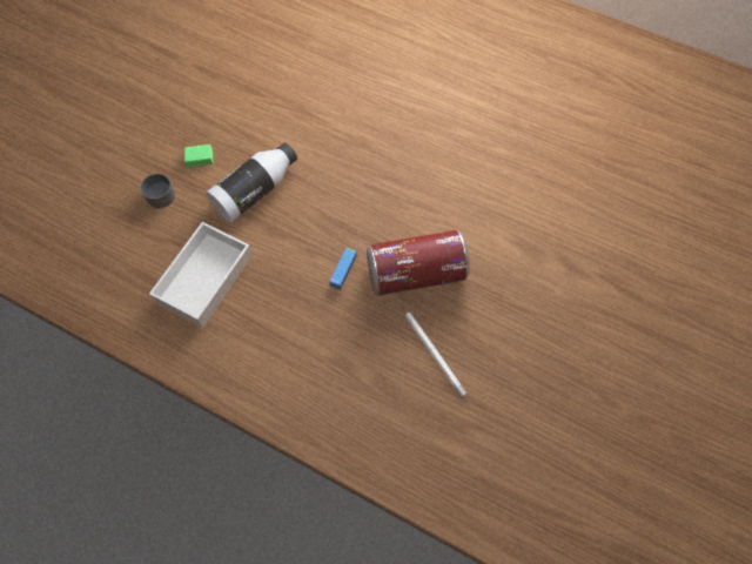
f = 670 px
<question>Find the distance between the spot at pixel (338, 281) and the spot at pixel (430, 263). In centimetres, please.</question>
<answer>12.4</answer>
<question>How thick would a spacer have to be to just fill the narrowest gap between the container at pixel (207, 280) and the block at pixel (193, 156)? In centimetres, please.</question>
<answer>11.1</answer>
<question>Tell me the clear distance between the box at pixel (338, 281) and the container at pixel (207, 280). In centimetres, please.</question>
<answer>11.5</answer>
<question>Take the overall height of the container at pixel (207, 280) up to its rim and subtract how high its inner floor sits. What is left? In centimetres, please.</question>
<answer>2.6</answer>
